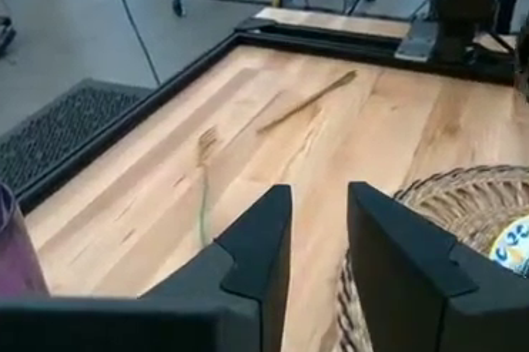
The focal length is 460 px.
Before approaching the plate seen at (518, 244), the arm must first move 202 millimeters right and 182 millimeters down.
